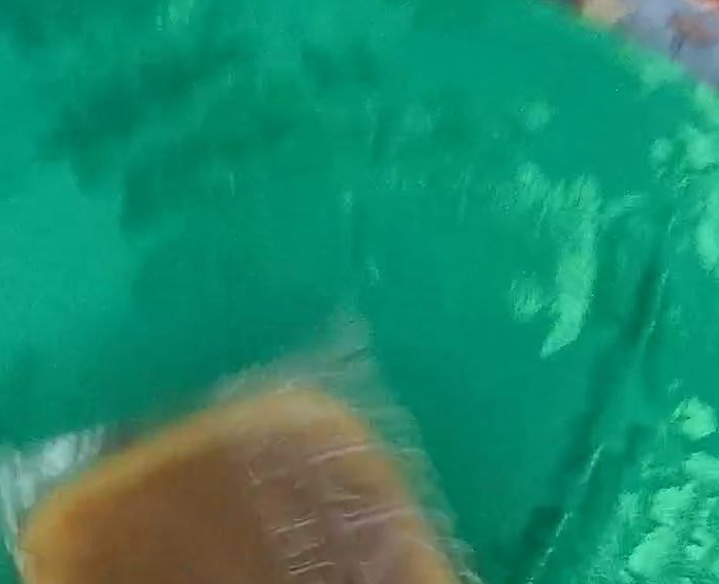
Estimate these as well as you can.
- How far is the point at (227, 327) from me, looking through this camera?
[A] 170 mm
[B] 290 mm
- A
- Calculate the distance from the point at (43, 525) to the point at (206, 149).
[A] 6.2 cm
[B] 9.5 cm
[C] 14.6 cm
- C
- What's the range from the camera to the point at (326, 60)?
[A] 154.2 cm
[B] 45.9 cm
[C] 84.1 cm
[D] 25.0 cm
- D
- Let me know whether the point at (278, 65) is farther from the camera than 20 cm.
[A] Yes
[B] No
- A
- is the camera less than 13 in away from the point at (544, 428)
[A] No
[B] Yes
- B
